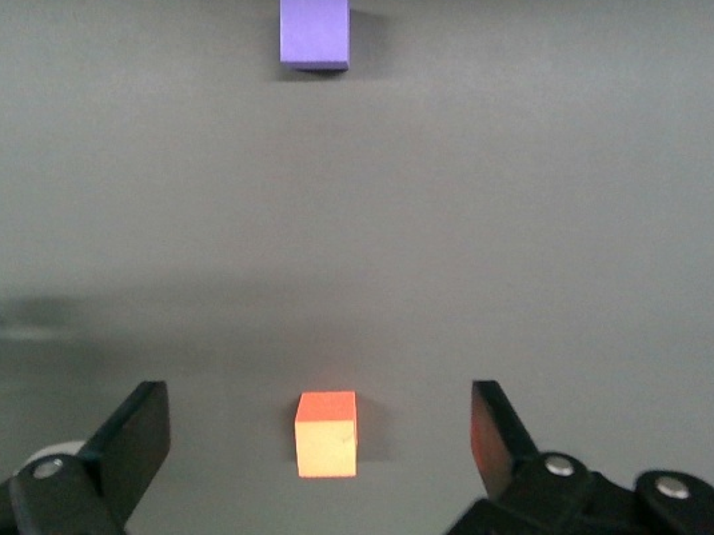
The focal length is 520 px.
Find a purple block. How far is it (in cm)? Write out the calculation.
Location: (315, 18)
Edge pixels: (280, 31), (348, 31)
Size in pixels = 348 - 280 = 68 px
Actual size ~ 6.2 cm
Depth = focal length * actual size / size in pixels = 520 * 6.2 / 68 = 47.4 cm
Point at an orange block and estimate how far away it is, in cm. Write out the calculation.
Location: (327, 418)
Edge pixels: (295, 434), (357, 434)
Size in pixels = 357 - 295 = 62 px
Actual size ~ 6.3 cm
Depth = focal length * actual size / size in pixels = 520 * 6.3 / 62 = 52.8 cm
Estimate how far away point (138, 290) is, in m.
0.57
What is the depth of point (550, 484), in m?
0.10
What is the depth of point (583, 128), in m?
0.52
